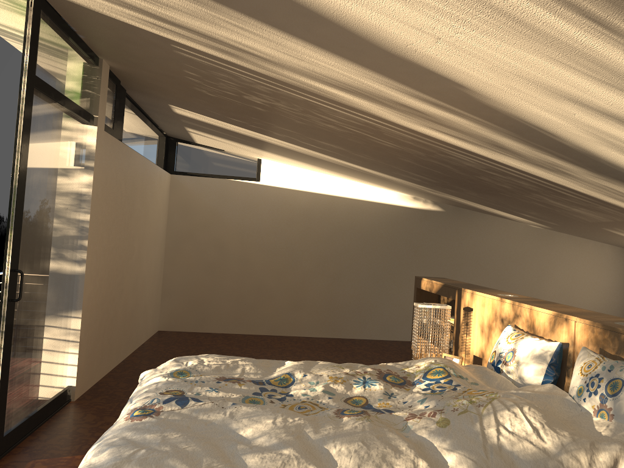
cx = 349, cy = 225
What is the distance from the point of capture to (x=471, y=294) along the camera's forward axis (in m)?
3.94

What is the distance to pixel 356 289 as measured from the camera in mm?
7164

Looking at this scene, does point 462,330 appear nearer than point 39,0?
No

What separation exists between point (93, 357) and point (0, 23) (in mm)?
2494

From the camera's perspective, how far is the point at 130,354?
5382 mm

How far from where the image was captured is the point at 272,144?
5812mm

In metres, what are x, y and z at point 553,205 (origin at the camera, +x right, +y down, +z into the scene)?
(2.14, -0.22, 5.65)

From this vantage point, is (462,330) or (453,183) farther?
(453,183)

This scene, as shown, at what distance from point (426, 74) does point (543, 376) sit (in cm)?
163

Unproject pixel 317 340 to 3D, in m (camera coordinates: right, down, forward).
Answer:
(-0.41, 1.46, 6.81)

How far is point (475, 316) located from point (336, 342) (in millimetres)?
3219

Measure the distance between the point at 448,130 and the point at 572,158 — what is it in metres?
0.88

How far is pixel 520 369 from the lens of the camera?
2.71m

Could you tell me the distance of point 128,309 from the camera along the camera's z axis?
5.20 meters

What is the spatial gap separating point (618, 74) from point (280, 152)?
4.37 meters

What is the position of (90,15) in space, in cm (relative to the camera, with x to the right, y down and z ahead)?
(-147, -119, 306)

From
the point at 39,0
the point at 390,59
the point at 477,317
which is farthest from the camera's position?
the point at 477,317

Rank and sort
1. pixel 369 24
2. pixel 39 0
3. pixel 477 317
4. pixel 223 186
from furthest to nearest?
1. pixel 223 186
2. pixel 477 317
3. pixel 39 0
4. pixel 369 24

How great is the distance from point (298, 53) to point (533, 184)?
283 cm

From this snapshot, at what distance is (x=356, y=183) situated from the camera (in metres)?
7.20

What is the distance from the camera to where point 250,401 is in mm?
2214

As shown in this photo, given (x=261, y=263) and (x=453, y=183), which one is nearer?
(x=453, y=183)

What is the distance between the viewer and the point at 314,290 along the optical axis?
7083 millimetres
